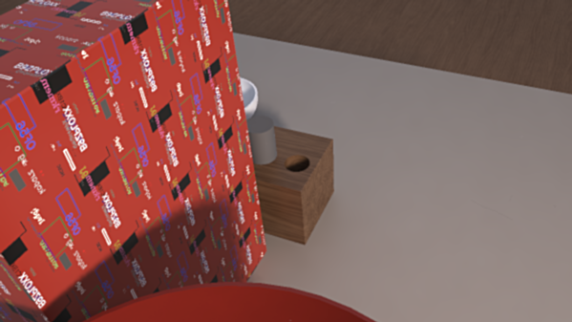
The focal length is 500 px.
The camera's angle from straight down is 49 degrees.
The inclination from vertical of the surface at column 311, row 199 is 0 degrees.
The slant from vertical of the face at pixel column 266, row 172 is 90 degrees.
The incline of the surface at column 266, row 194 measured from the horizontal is 90 degrees.
